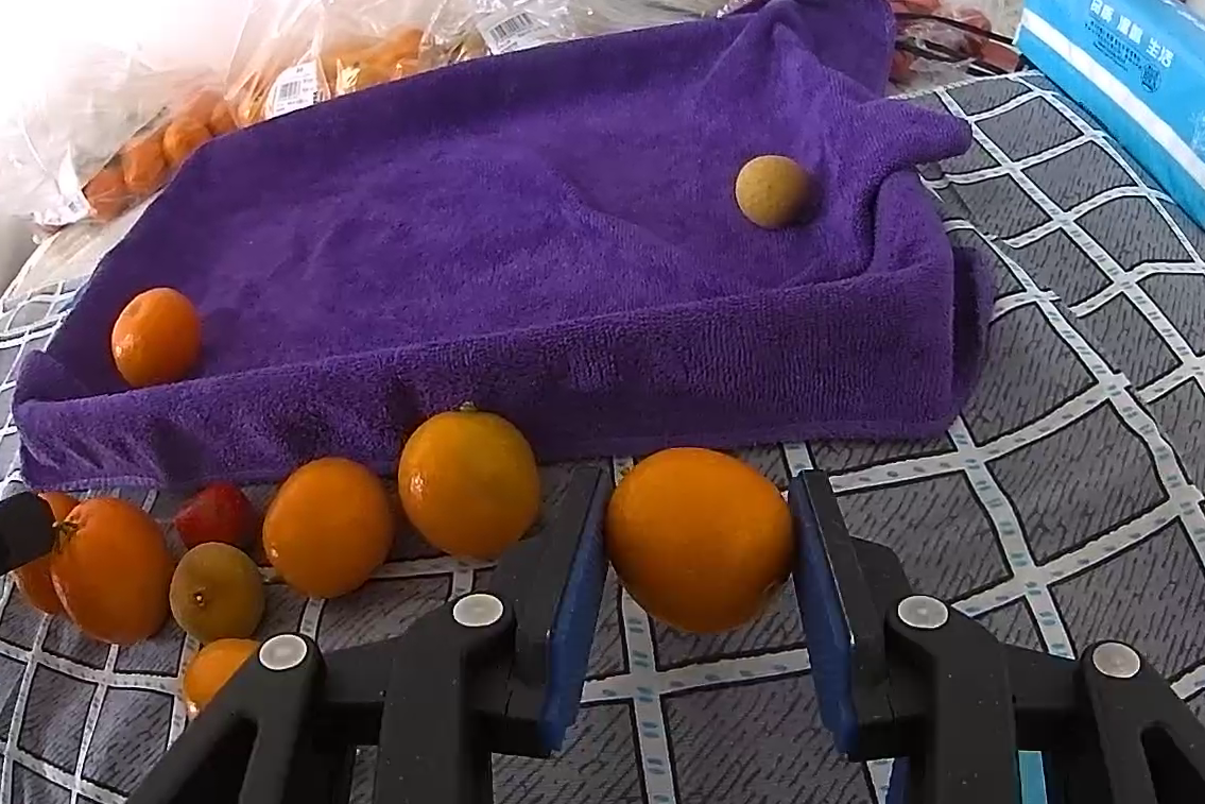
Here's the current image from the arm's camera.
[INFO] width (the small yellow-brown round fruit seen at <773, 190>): 2.5 cm
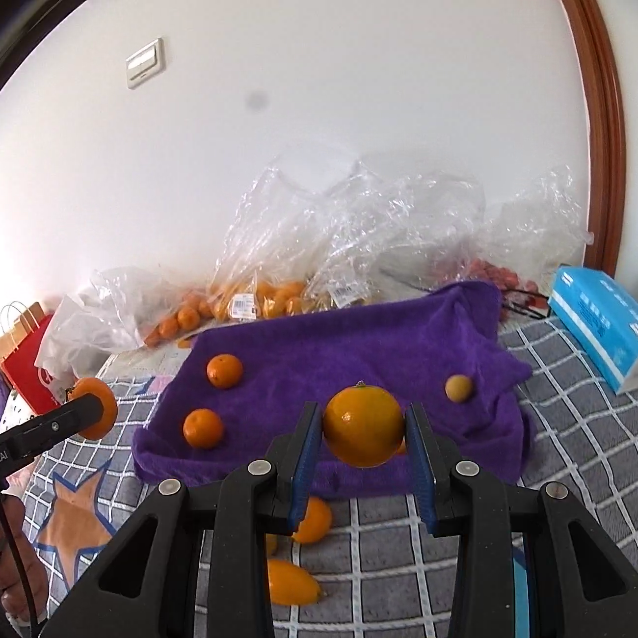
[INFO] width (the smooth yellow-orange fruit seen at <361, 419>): 3.0 cm
